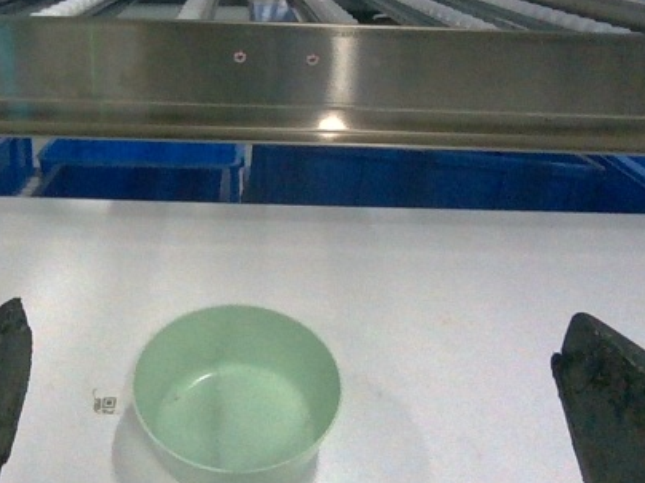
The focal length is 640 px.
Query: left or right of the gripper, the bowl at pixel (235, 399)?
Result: Looks like left.
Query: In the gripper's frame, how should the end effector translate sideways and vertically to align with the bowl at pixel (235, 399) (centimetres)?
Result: Shift 1.5 centimetres to the left and 25.0 centimetres down.
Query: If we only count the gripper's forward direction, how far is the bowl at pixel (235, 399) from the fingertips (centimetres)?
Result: Close to 20.1 centimetres.
